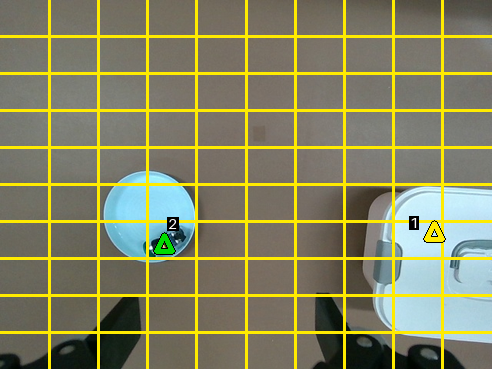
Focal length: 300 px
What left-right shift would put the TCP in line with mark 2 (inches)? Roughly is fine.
6 left
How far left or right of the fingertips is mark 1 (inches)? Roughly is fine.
11 right
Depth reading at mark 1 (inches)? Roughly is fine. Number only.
17
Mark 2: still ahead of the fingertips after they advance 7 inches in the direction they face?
yes
